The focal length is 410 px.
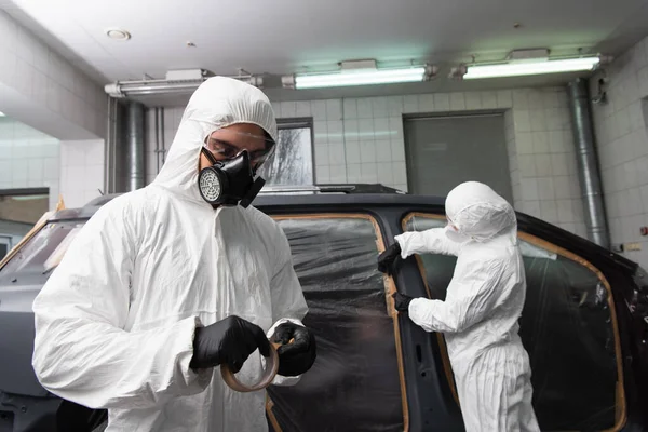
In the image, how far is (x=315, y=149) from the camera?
5.44 metres

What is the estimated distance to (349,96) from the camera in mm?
5488

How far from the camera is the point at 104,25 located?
12.2ft

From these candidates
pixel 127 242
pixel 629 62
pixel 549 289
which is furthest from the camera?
pixel 629 62

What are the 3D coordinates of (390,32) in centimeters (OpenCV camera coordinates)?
(66, -181, 408)

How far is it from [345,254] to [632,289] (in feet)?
4.87

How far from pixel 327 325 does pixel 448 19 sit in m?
3.32

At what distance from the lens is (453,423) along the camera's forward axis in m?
1.81

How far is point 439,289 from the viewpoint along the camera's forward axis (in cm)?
213

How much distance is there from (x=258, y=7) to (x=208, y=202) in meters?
3.03

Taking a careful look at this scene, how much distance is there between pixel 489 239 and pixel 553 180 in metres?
3.96

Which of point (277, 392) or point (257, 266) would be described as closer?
point (257, 266)

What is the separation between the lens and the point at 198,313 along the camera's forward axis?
3.49 feet

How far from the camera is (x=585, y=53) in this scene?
4594mm

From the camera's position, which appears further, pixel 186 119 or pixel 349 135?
pixel 349 135

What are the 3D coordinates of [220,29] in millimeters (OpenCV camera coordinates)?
(-969, -1751, 3881)

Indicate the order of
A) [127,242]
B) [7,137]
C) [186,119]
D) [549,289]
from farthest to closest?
[7,137] → [549,289] → [186,119] → [127,242]

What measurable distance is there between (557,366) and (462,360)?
1.85 feet

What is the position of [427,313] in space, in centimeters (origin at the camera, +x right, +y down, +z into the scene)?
(45, 43, 180)

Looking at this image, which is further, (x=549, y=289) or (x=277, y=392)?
(x=549, y=289)

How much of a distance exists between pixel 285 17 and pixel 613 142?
405 cm

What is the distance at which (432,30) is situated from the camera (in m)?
4.09

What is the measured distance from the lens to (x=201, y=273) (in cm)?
109
